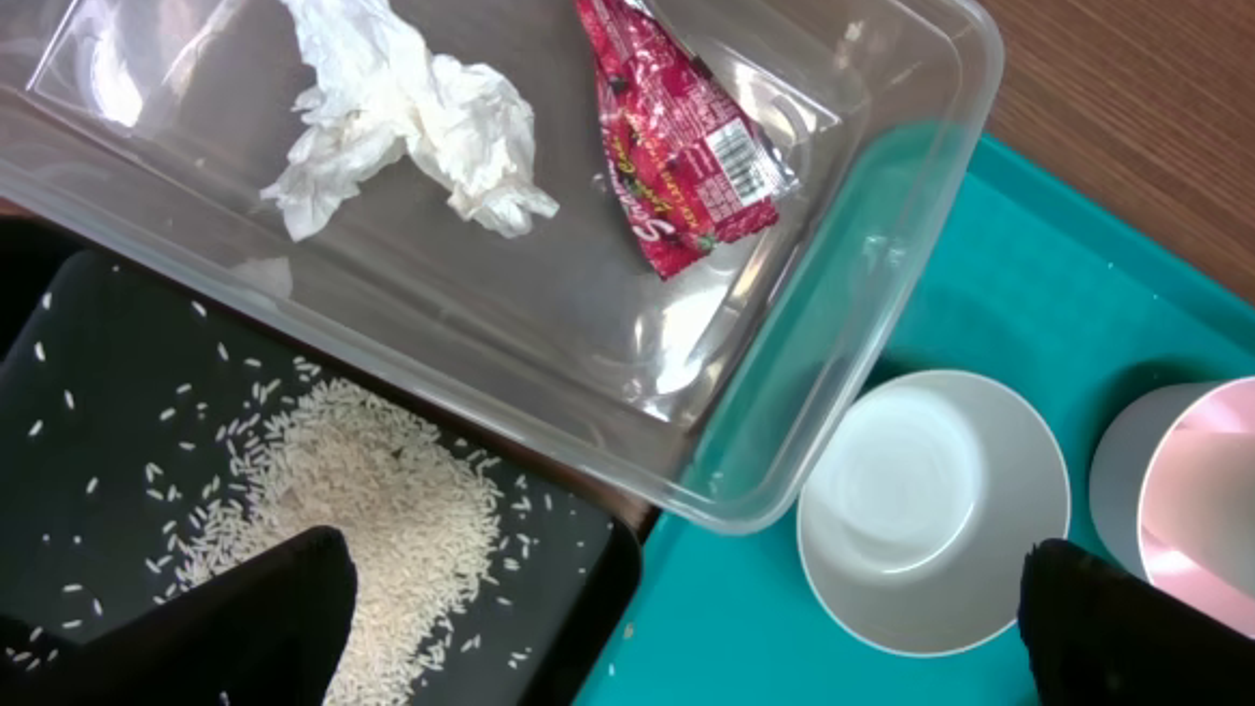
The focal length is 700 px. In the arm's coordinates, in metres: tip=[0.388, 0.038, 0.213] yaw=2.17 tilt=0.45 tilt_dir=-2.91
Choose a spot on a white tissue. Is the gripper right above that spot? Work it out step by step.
White tissue: pixel (399, 102)
Going straight down, the gripper lands at: (602, 377)
Error right in the picture: about -0.073 m
Error up in the picture: about 0.103 m
Picture right, in the arm's axes = (cos(yaw), sin(yaw)) = (cos(2.17), sin(2.17)) = (-0.564, 0.826)
Picture up, in the arm's axes = (-sin(yaw), cos(yaw)) = (-0.826, -0.564)
Move = error right * picture right + error up * picture up = -0.073 * (-0.564, 0.826) + 0.103 * (-0.826, -0.564) = (-0.044, -0.118) m
Target = tip + move = (0.388, 0.038) + (-0.044, -0.118) = (0.344, -0.080) m
Distance to move = sqrt((-0.044)^2 + (-0.118)^2) = 0.126 m
Lined up (within 0.02 m)? 0.126 >= 0.02, so no
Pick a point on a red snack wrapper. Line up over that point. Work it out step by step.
Red snack wrapper: pixel (696, 168)
Going straight down, the gripper lands at: (602, 377)
Error right in the picture: about 0.036 m
Error up in the picture: about 0.088 m
Picture right, in the arm's axes = (cos(yaw), sin(yaw)) = (cos(2.17), sin(2.17)) = (-0.564, 0.826)
Picture up, in the arm's axes = (-sin(yaw), cos(yaw)) = (-0.826, -0.564)
Move = error right * picture right + error up * picture up = 0.036 * (-0.564, 0.826) + 0.088 * (-0.826, -0.564) = (-0.093, -0.020) m
Target = tip + move = (0.388, 0.038) + (-0.093, -0.020) = (0.295, 0.018) m
Distance to move = sqrt((-0.093)^2 + (-0.020)^2) = 0.095 m
Already lined up (within 0.02 m)? 0.095 >= 0.02, so no
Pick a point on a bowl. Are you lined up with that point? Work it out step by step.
Bowl: pixel (935, 498)
Going straight down, the gripper lands at: (602, 377)
Error right in the picture: about 0.157 m
Error up in the picture: about -0.059 m
Picture right, in the arm's axes = (cos(yaw), sin(yaw)) = (cos(2.17), sin(2.17)) = (-0.564, 0.826)
Picture up, in the arm's axes = (-sin(yaw), cos(yaw)) = (-0.826, -0.564)
Move = error right * picture right + error up * picture up = 0.157 * (-0.564, 0.826) + (-0.059) * (-0.826, -0.564) = (-0.040, 0.163) m
Target = tip + move = (0.388, 0.038) + (-0.040, 0.163) = (0.348, 0.201) m
Distance to move = sqrt((-0.040)^2 + 0.163^2) = 0.168 m
Lined up (within 0.02 m)? 0.168 >= 0.02, so no
